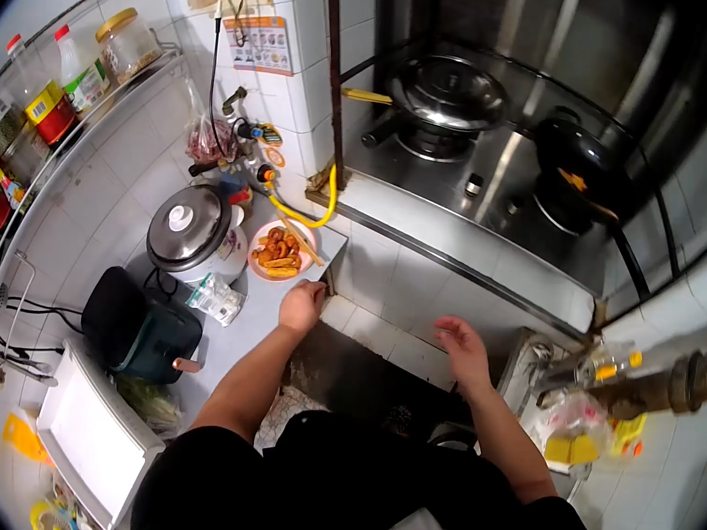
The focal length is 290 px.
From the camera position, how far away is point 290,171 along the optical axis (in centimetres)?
74.1

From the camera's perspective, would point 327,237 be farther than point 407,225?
Yes

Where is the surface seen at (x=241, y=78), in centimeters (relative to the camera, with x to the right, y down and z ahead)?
(-25.4, -42.1, 51.1)

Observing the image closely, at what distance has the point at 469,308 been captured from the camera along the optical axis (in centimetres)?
85.7

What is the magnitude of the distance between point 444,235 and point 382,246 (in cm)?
19.1

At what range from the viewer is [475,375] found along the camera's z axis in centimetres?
36.9

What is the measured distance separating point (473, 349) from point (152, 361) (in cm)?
80.1

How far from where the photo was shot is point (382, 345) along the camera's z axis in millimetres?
1337

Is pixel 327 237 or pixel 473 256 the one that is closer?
pixel 473 256

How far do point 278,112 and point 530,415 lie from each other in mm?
991

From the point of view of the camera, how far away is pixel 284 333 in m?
0.46

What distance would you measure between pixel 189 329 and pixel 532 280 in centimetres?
93.3

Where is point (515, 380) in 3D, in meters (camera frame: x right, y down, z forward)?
(0.448, 0.320, 0.657)

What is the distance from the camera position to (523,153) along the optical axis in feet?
2.24

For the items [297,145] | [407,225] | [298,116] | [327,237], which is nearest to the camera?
[298,116]

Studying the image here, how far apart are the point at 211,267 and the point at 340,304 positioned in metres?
0.84

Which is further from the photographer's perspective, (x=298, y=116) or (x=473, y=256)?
(x=473, y=256)

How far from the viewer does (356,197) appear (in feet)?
2.44

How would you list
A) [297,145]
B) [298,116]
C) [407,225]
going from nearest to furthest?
[298,116]
[297,145]
[407,225]

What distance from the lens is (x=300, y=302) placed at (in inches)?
19.72

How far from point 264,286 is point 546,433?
2.998ft

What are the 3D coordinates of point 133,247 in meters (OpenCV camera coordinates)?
(-0.607, -0.047, 0.621)

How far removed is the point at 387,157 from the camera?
0.85 metres
